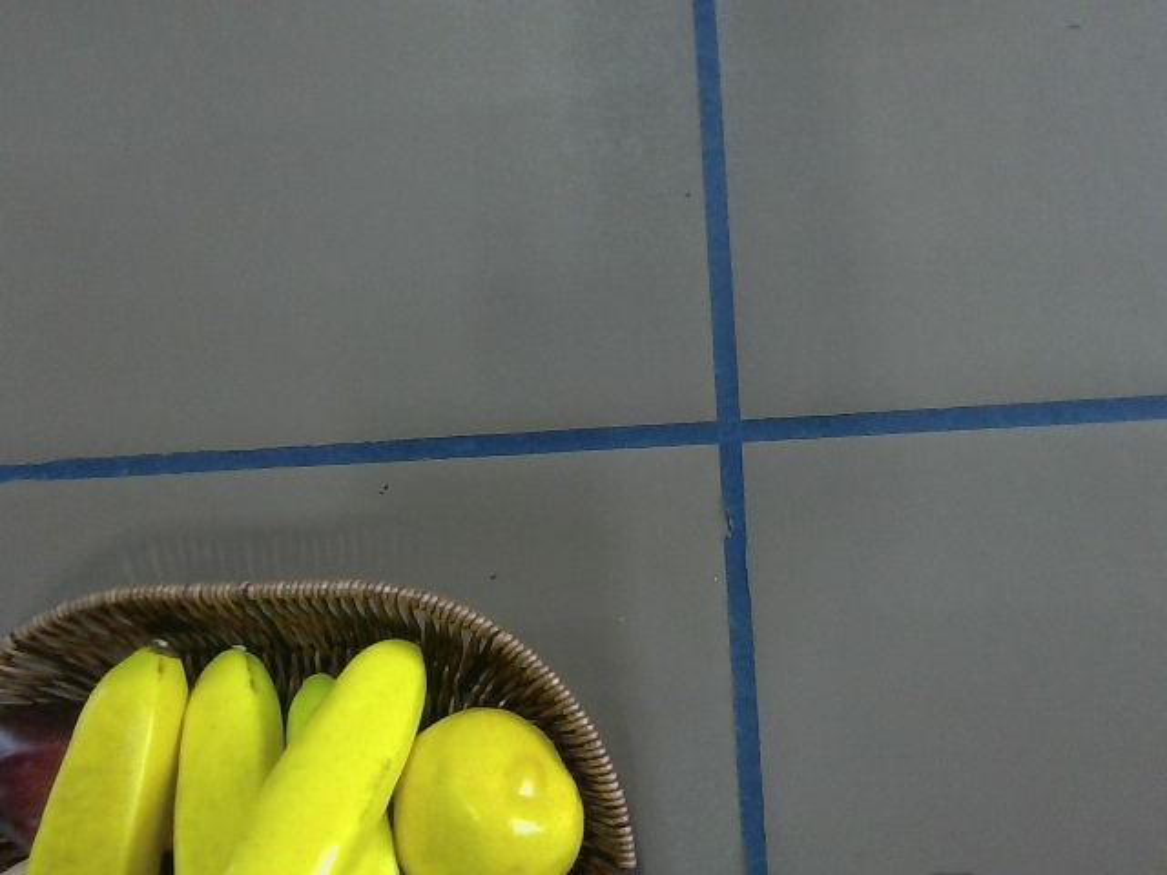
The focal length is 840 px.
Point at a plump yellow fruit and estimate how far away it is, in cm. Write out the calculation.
Position in the image: (489, 793)
Edges: (396, 792), (578, 792)
Span in pixels = 578 - 396 = 182 px
Actual span ~ 6.9 cm
Distance from the camera = focal length * actual span / span in pixels = 840 * 6.9 / 182 = 31.8 cm
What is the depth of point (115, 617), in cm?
36.5
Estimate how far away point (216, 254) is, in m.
0.406
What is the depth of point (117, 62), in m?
0.417
